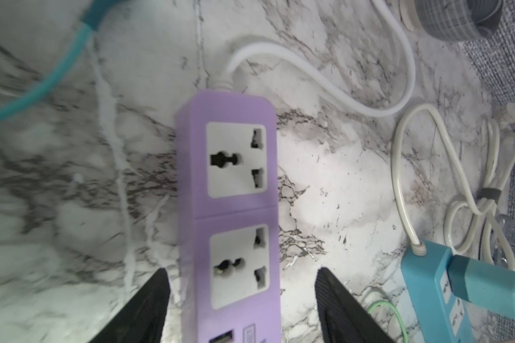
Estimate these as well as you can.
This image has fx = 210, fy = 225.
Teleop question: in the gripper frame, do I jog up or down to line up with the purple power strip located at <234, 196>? up
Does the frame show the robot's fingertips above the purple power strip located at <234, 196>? no
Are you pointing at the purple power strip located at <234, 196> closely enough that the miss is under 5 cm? yes
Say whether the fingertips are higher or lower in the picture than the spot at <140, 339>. higher
